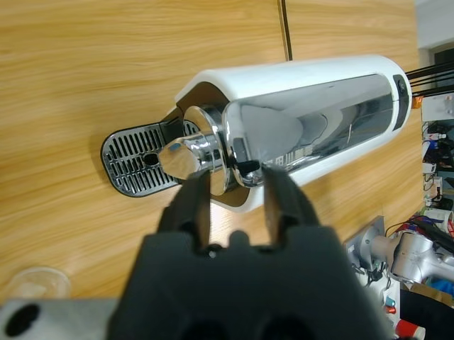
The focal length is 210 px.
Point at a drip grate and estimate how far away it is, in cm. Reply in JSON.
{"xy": [138, 162], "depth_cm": 26.0}
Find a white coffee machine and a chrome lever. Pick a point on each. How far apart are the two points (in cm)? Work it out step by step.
White coffee machine: at (312, 107), depth ≈ 14.0 cm
Chrome lever: at (213, 146), depth ≈ 13.4 cm
Difference across the image ≈ 7.1 cm
Depth difference = 14.0 − 13.4 = 0.6 cm
Total distance = √(difference across the image² + depth difference²) = √(7.1² + 0.6²) = 7.1 cm
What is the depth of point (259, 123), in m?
0.12
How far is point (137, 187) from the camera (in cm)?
26.4
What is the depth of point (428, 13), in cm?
147.2
